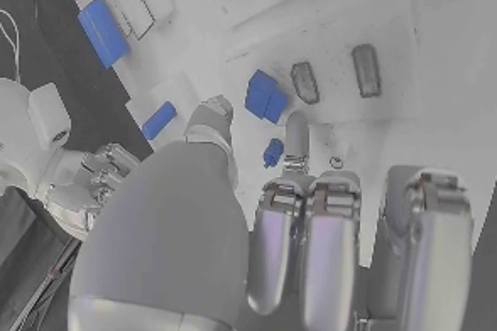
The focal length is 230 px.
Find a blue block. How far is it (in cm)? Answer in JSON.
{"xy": [95, 19], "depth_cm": 20.9}
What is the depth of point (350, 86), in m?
0.118
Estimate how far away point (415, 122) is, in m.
0.110
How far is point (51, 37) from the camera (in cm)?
49.1
